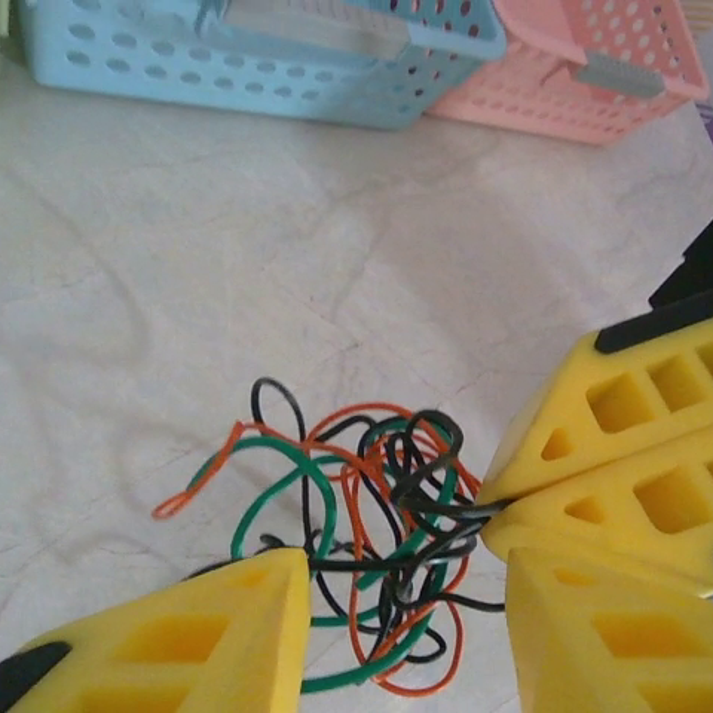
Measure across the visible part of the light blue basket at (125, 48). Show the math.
Real size ≈ 19.8 cm
Edges: (31, 64), (480, 64)
Size in the image = 480 − 31 = 449 px
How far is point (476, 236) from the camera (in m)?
0.36
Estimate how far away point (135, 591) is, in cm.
21.0
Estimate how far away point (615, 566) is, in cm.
9.4
